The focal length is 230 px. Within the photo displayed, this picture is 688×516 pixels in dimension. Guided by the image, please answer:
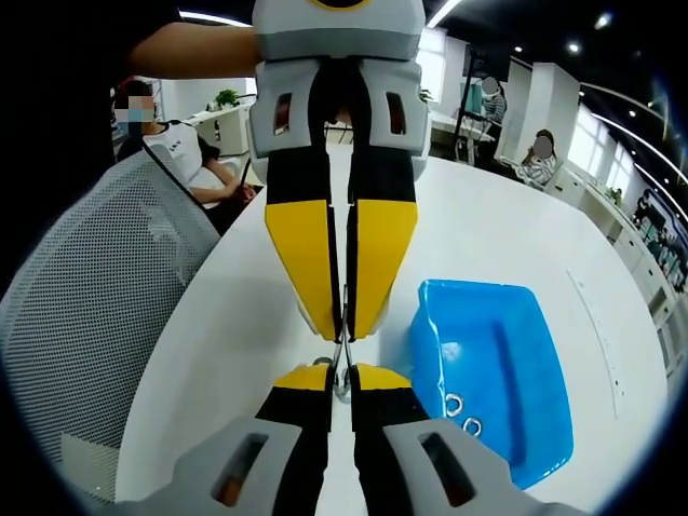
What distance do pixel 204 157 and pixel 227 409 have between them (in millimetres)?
979

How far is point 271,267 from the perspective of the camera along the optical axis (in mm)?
240

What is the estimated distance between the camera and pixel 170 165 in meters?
0.20

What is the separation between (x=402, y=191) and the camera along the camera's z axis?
7.4 centimetres

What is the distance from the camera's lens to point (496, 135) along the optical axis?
1597 millimetres

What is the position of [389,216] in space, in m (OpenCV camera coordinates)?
(0.015, -0.014, 0.072)

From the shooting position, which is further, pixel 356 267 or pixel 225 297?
pixel 225 297

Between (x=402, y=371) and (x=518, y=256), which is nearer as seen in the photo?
(x=402, y=371)

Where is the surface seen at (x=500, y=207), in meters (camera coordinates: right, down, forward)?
(0.339, -0.111, 0.402)

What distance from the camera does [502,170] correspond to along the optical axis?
5.279 ft

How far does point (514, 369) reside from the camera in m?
0.15

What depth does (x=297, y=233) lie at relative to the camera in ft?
0.23

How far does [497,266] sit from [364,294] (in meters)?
0.28

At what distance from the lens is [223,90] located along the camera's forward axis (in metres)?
2.65

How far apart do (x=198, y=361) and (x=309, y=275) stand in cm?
16.3

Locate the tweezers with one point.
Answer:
[344, 352]

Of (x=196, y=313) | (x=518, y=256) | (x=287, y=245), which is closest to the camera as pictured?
(x=287, y=245)

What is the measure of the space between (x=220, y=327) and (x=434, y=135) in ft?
9.34
